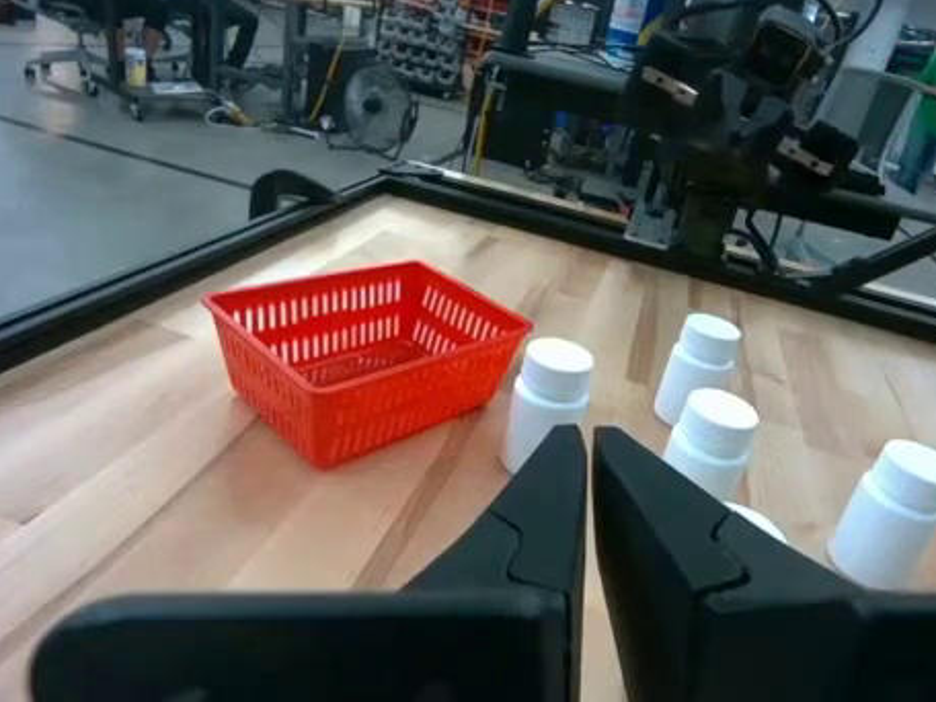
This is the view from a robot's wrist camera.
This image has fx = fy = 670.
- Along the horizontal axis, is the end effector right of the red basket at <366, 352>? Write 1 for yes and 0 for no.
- 1
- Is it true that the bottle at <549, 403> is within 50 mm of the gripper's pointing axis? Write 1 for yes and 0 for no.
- 0
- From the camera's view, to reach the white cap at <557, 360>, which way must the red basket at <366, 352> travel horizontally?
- Right.
